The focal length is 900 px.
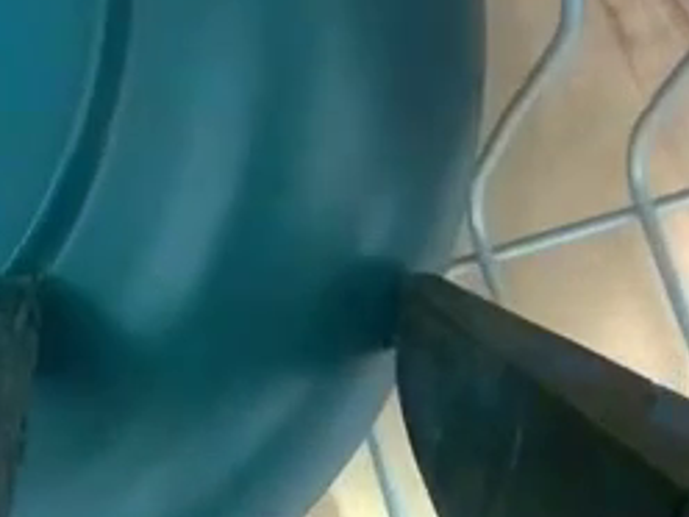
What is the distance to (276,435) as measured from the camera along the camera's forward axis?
0.105 meters

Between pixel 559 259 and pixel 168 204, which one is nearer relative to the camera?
pixel 168 204

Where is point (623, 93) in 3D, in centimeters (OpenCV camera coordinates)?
(4.7, -2.9, 16.6)

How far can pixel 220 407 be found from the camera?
101 millimetres

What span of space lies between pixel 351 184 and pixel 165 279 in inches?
0.92

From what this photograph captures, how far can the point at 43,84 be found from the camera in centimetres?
10.5

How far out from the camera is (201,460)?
0.335 feet

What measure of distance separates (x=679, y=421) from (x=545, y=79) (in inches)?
3.93

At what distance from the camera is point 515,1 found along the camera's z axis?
0.549 feet

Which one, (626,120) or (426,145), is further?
(626,120)

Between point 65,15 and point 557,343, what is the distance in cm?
6.6

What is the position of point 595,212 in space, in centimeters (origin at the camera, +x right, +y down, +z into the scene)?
(4.1, -0.8, 16.5)

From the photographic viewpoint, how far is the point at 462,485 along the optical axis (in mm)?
95

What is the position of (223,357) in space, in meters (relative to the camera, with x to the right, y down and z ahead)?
(-0.013, 0.011, 0.100)

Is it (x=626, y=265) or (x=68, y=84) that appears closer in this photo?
(x=68, y=84)

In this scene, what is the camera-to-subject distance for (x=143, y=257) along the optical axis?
0.320 feet

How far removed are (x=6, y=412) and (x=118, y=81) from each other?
0.038 m

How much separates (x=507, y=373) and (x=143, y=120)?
0.150 ft

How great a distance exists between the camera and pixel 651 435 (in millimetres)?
75

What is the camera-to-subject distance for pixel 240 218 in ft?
0.323
